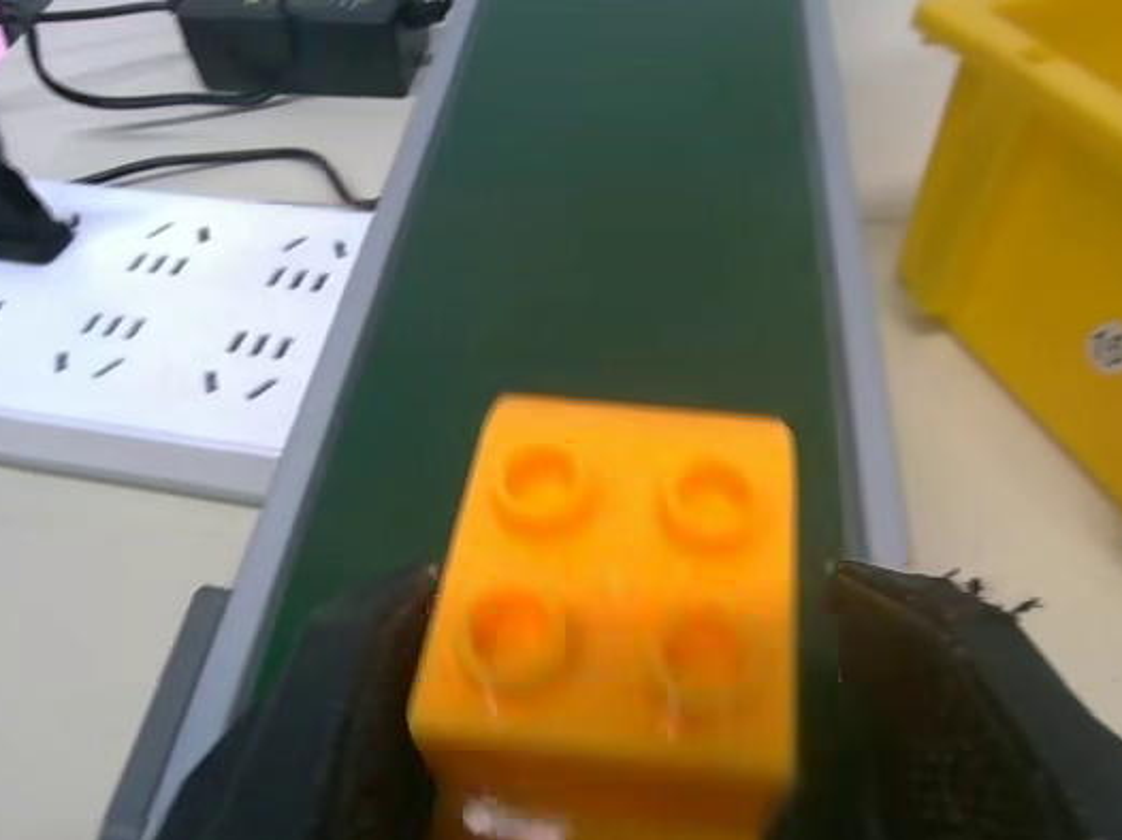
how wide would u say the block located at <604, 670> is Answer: About 3.4 centimeters across.
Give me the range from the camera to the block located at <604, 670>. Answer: Around 7.8 centimeters.
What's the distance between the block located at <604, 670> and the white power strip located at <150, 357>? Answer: Estimated: 19.1 centimeters.
